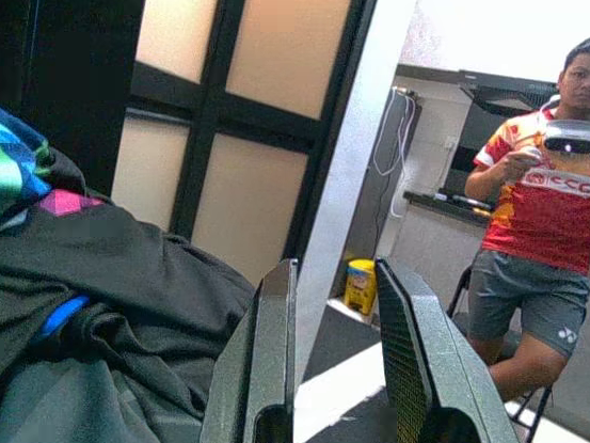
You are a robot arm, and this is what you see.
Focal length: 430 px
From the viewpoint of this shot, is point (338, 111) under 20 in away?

no

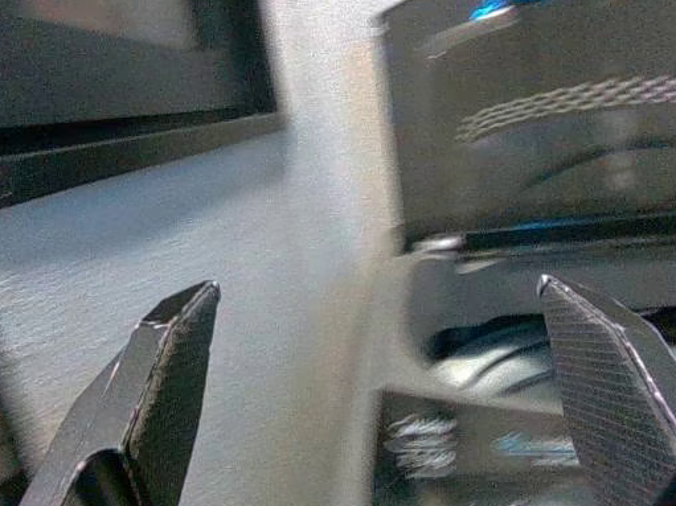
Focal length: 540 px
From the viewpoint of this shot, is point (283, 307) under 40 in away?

yes

